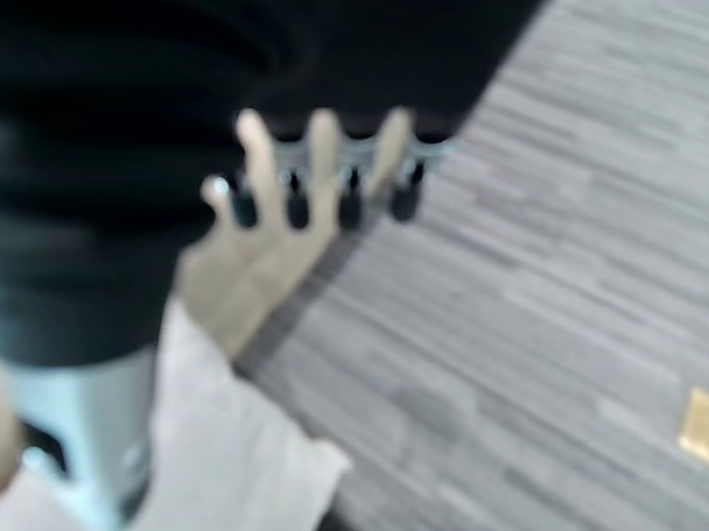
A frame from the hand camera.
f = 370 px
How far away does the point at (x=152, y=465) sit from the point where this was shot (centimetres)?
The camera is 9.1cm from the point at (x=152, y=465).
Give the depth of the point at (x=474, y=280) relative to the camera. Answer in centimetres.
About 71.4cm.
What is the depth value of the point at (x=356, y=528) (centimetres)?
About 51.5cm.
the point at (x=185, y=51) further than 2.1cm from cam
Yes
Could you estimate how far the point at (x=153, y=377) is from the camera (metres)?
Roughly 0.077m.
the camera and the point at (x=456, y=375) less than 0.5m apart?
No
